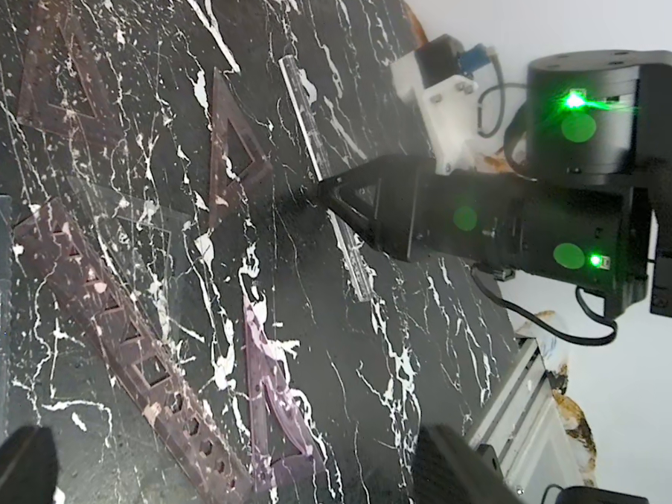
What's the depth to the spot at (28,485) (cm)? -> 8.2 cm.
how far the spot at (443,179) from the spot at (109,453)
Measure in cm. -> 26.7 cm.
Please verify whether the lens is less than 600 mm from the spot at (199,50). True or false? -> True.
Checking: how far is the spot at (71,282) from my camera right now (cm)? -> 25.4 cm.
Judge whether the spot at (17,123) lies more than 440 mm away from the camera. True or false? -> False.
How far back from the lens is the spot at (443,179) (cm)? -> 37.0 cm.
